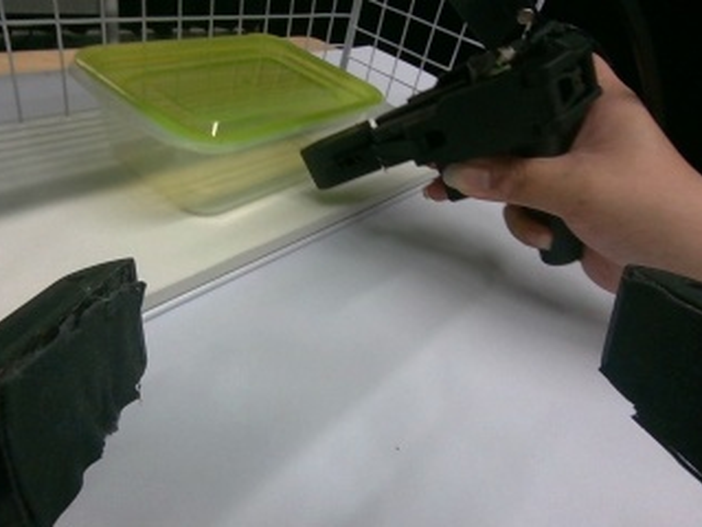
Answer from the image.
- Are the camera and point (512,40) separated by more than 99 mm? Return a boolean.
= true
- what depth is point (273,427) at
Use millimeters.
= 177
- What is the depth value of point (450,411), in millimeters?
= 204
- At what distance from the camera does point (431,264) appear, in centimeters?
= 28.3
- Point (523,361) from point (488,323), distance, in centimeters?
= 2.6
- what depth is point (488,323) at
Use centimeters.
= 25.6
